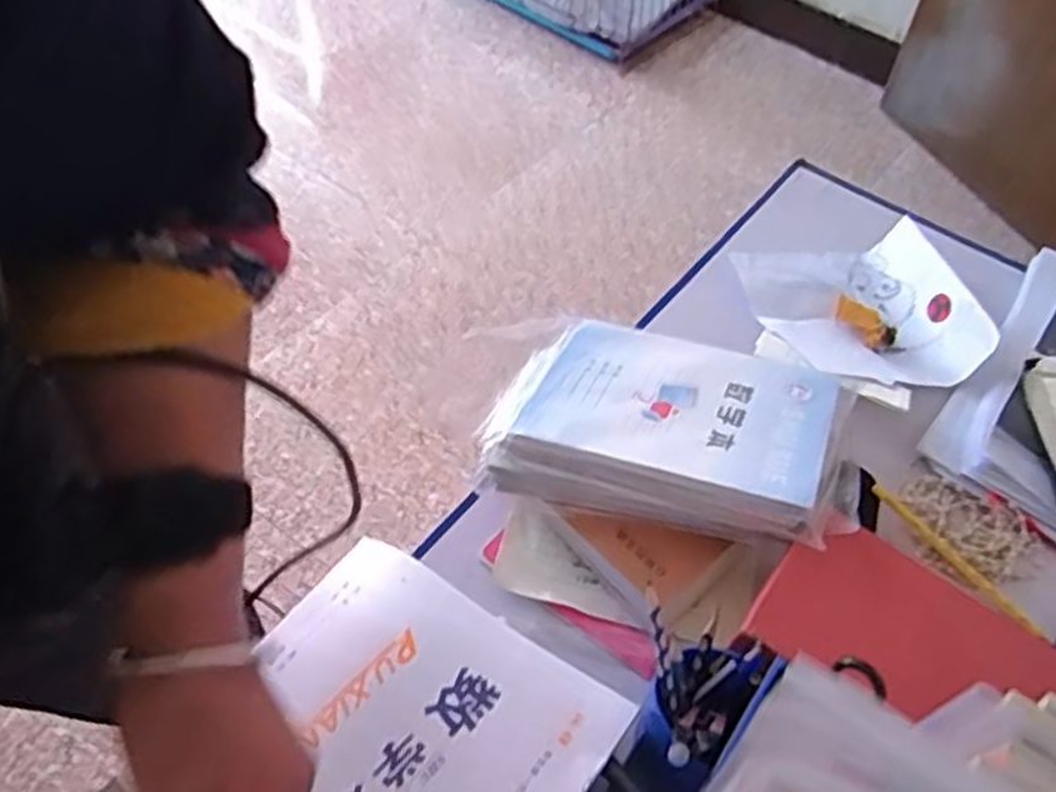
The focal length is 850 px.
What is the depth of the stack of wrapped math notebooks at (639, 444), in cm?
63.1
